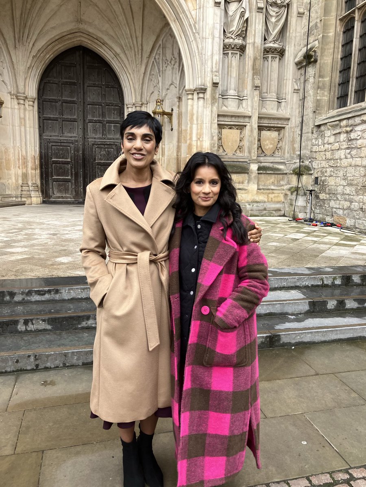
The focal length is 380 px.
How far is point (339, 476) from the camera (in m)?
1.837
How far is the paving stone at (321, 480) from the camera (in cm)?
181.4
